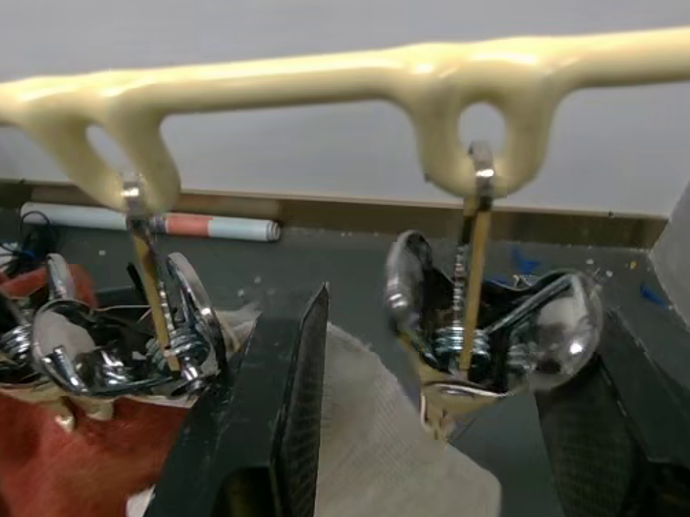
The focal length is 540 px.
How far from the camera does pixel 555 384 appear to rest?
7.3 cm

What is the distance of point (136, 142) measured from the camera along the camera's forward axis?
6.7cm

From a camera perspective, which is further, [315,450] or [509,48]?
[315,450]

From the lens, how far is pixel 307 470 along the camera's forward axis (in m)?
0.07

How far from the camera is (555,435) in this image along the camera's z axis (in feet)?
0.26

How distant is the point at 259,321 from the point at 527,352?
0.04 meters

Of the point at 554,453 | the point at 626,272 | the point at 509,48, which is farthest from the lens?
the point at 626,272

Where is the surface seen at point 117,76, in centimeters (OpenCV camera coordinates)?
(-2.7, -2.2, 6.5)

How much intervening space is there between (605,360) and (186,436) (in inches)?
2.10

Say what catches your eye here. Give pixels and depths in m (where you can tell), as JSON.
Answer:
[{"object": "grey sock", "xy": [389, 488]}, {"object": "metal clip", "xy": [473, 326], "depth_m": 0.075}]

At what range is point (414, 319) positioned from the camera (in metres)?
0.08

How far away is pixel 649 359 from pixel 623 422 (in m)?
0.01

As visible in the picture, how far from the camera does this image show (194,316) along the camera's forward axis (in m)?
0.08

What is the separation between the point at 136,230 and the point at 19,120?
2.0 centimetres

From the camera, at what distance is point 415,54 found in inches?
2.34

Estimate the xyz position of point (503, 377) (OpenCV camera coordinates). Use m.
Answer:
(0.022, 0.017, 0.075)

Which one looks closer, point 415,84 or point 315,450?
point 415,84

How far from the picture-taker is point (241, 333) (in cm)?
8.2
